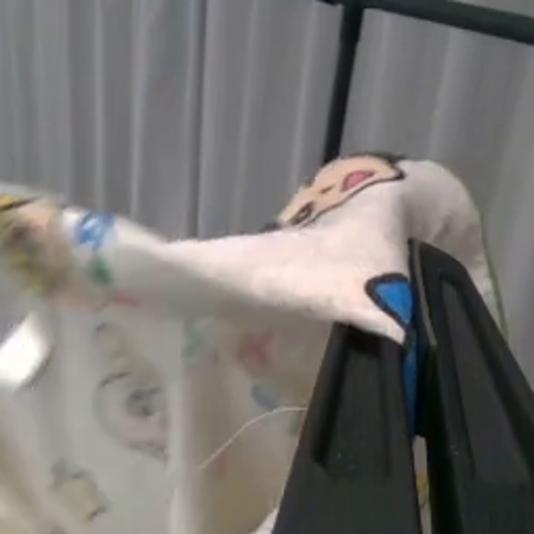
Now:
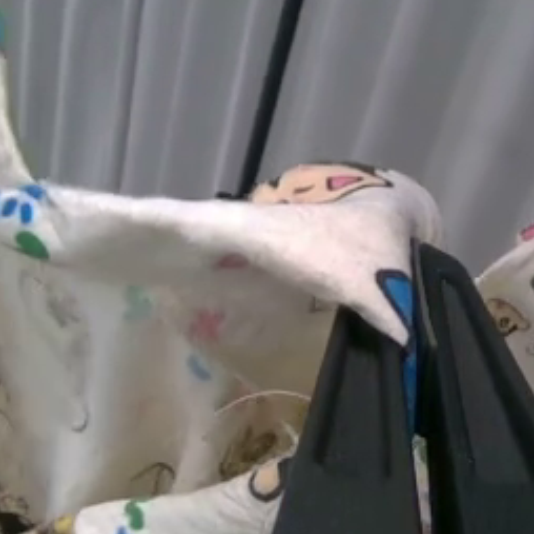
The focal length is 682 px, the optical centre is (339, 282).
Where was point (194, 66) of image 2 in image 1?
[252, 163]
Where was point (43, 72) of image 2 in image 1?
[114, 183]
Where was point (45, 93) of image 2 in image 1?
[117, 202]
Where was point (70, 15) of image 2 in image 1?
[136, 130]
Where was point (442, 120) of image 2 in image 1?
[493, 189]
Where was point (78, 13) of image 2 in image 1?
[144, 127]
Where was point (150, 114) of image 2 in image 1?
[214, 212]
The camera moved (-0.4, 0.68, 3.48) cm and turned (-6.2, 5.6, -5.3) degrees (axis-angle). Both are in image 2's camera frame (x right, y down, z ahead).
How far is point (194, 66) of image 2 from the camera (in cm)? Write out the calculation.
Match in image 1: (252, 163)
Lens distortion: small
With the camera's turn undone = (252, 163) rotated by (6.2, -5.6, 5.3) degrees = (195, 71)
Parallax in y = 71 − 66 = 5 px, too small to triangulate
Depth ≈ 168.0 cm
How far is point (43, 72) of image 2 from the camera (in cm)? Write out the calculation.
Match in image 1: (114, 183)
Lens distortion: small
With the camera's turn undone = (114, 183) rotated by (6.2, -5.6, 5.3) degrees = (45, 76)
Parallax in y = 76 − 72 = 4 px, too small to triangulate
Depth ≈ 208.8 cm
